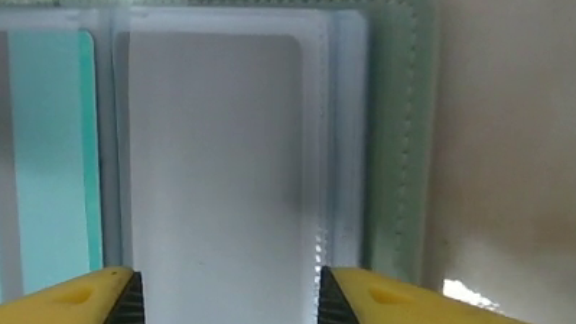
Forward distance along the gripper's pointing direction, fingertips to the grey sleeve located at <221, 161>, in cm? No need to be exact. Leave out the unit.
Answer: 4
